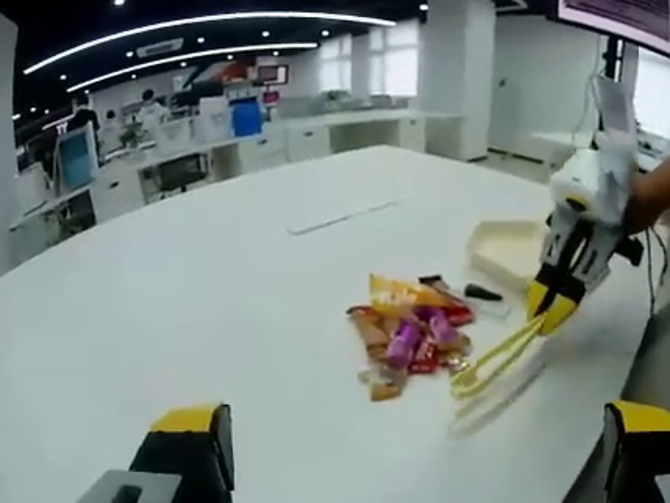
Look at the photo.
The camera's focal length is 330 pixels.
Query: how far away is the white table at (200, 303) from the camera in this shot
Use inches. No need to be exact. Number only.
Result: 18
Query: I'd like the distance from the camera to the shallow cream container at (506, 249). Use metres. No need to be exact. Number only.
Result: 0.50
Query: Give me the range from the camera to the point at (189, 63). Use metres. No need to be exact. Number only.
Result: 5.62
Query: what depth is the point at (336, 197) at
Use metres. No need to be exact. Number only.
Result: 0.81
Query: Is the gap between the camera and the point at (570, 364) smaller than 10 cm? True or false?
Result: False
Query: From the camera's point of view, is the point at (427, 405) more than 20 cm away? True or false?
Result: True
